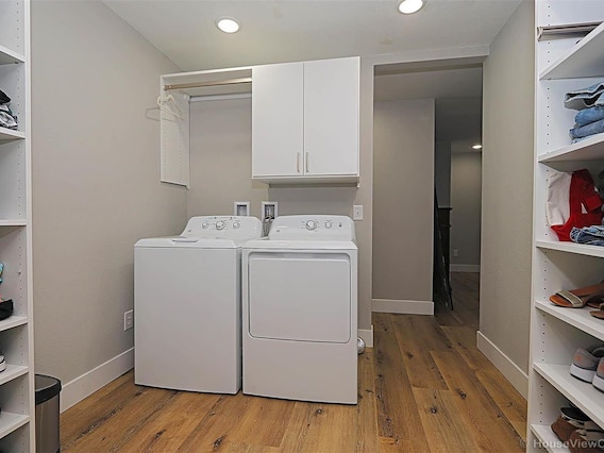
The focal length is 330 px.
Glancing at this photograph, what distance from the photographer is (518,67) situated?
1961 millimetres

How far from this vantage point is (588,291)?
1192 mm

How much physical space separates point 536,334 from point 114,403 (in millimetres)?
2125

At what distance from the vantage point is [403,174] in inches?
145

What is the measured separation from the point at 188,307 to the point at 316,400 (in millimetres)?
904

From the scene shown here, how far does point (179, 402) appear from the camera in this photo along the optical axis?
1.88 meters

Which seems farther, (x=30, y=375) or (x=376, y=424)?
(x=376, y=424)

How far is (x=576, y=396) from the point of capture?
42.4 inches

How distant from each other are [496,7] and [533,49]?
0.41m

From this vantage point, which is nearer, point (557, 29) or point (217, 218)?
point (557, 29)

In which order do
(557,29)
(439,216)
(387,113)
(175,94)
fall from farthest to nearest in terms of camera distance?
(439,216) > (387,113) > (175,94) > (557,29)

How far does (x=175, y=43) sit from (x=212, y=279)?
1753 millimetres

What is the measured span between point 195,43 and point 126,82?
579mm

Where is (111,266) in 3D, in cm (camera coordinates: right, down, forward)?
(-120, 25, 210)

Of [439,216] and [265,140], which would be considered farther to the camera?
[439,216]

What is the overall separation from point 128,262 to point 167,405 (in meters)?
0.96

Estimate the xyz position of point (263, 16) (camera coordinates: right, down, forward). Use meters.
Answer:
(-0.24, -1.32, 2.08)

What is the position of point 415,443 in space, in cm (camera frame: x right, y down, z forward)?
(51, 99, 148)

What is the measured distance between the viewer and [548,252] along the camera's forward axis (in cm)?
127

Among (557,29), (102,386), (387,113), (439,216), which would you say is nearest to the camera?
(557,29)

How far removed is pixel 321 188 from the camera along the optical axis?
2693 millimetres

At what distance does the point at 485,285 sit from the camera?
2.49 meters

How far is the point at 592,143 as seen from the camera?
100 cm
